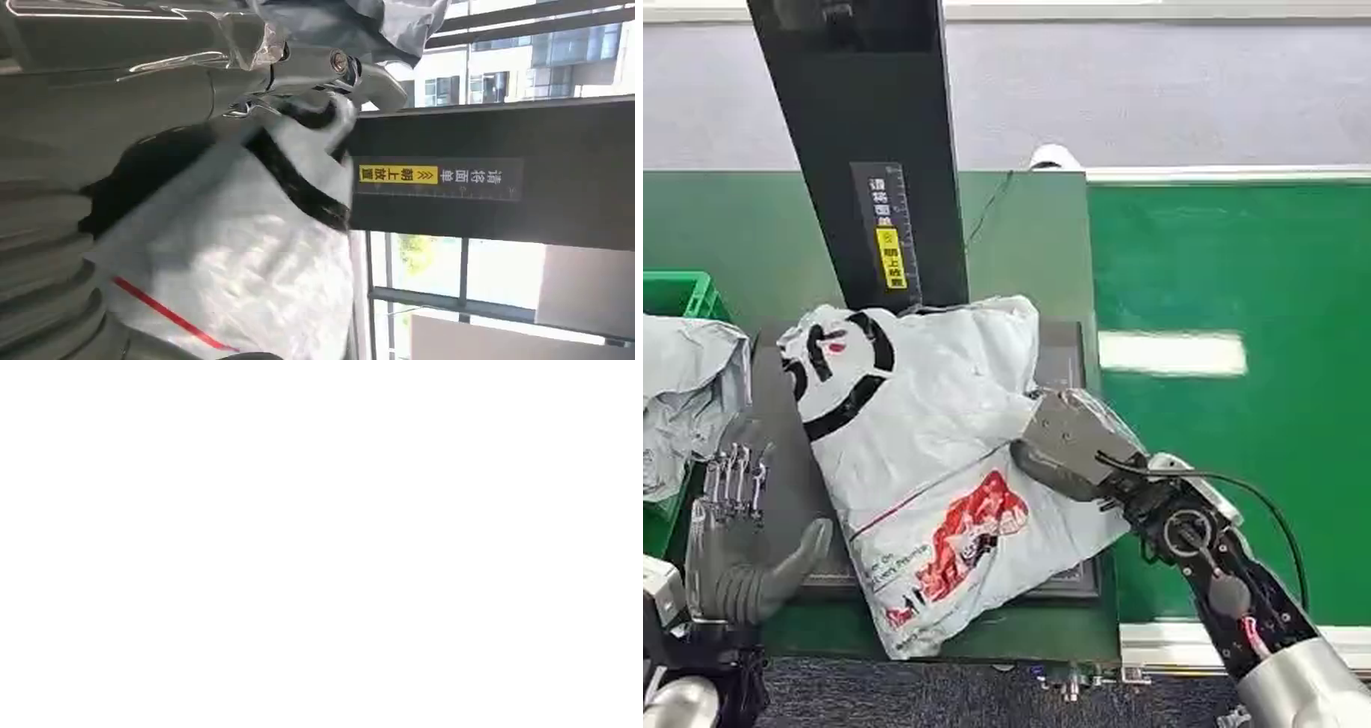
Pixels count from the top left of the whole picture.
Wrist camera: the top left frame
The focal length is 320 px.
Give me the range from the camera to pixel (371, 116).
37 cm.
